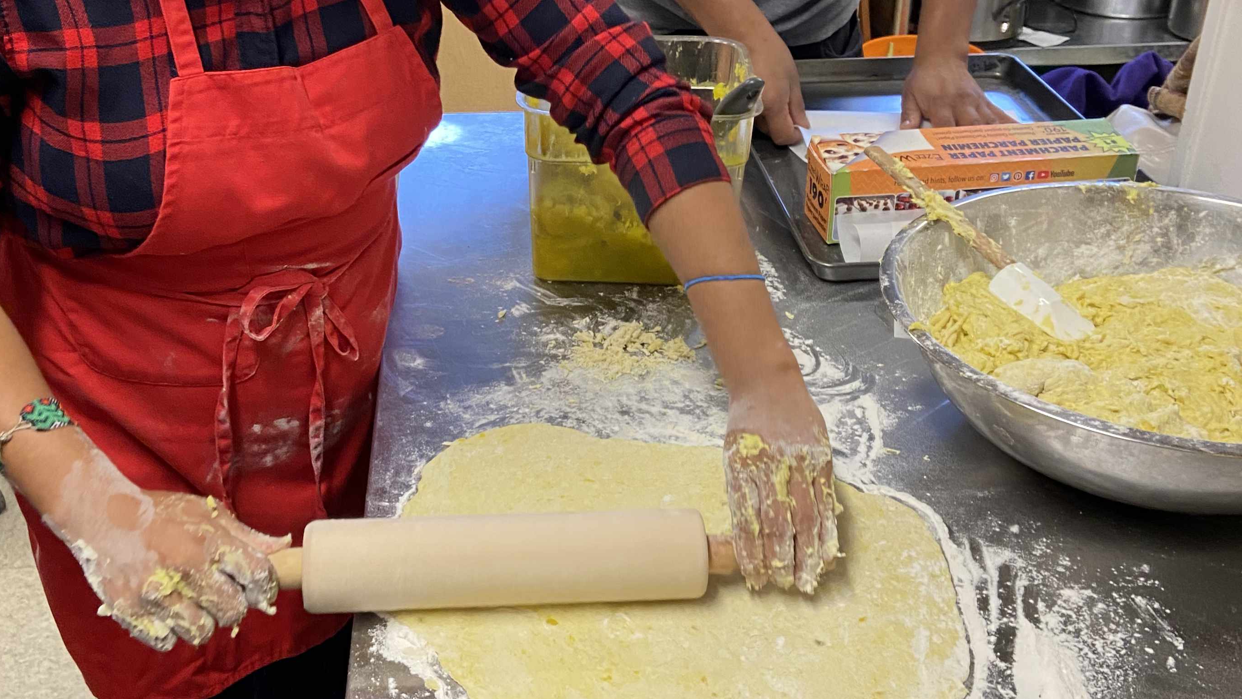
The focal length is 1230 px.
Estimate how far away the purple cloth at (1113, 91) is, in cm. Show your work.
Opposite edges: (1049, 86), (1172, 63)
Real size ≈ 19.4 cm
Apparent size = √((1172 − 1049)² + (86 − 63)²) = 125 px
Distance = focal length × real size / apparent size = 1230 × 19.4 / 125 = 190.9 cm
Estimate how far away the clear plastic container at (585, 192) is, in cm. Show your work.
Opposite edges: (660, 35), (660, 284)
Real size ≈ 27.6 cm
Apparent size = 284 − 35 = 249 px
Distance = focal length × real size / apparent size = 1230 × 27.6 / 249 = 136.3 cm
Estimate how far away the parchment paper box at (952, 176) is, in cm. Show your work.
Opposite edges: (804, 191), (1134, 149)
Real size ≈ 37.4 cm
Apparent size = √((1134 − 804)² + (191 − 149)²) = 333 px
Distance = focal length × real size / apparent size = 1230 × 37.4 / 333 = 138.1 cm
